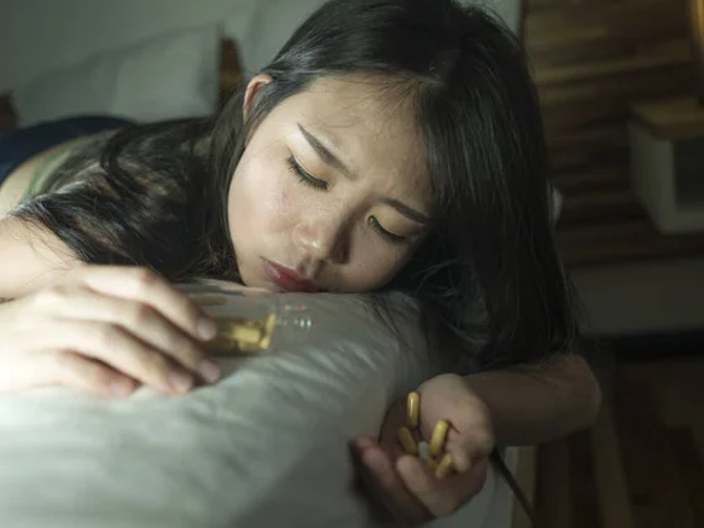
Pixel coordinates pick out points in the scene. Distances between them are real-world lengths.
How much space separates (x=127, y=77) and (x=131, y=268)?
1187 millimetres

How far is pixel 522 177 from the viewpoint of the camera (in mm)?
888

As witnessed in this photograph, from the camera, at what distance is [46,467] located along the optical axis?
0.46m

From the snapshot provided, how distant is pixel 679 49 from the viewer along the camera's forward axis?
5.72 ft

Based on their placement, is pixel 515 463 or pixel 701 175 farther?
pixel 701 175

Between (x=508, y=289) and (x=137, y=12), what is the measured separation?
1.34 m

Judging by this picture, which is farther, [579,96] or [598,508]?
[579,96]

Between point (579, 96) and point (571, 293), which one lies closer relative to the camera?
point (571, 293)

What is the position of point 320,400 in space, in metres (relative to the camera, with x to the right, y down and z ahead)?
(-0.02, 0.09, 0.59)

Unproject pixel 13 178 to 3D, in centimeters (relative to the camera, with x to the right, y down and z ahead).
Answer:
(-52, -13, 133)

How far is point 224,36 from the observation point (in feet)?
5.97

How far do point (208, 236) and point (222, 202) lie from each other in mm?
40

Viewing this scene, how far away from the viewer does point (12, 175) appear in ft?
4.42

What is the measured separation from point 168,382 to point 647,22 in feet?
4.89

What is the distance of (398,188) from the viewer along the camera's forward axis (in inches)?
32.0

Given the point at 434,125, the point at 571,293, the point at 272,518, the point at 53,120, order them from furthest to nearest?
the point at 53,120 > the point at 571,293 > the point at 434,125 > the point at 272,518

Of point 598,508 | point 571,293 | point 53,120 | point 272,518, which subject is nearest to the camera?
point 272,518

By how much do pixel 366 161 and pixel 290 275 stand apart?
0.13 meters

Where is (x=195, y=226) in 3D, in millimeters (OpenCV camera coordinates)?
(-171, -40, 953)

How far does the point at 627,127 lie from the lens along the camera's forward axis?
1.79 m

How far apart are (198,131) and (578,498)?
745 millimetres

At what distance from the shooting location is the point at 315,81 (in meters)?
0.87

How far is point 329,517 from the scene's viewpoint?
554 mm
